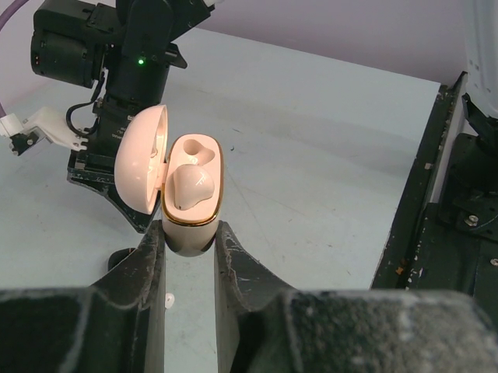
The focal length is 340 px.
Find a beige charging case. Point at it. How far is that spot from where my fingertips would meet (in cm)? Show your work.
Where the fingertips would meet: at (194, 227), depth ≈ 14.9 cm
Beige charging case: at (189, 236), depth ≈ 11.9 cm
Ahead = object depth − fingertip depth = 11.9 − 14.9 = -3.0 cm
Right of the fingertips ≈ -0.1 cm
Down from the fingertips ≈ 0.0 cm
Total distance = √(ahead² + right² + down²) = √((-3.0)² + (-0.1)² + 0.0²) = 3.0 cm
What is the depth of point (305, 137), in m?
0.550
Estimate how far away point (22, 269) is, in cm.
41.4
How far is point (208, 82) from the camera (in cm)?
67.7
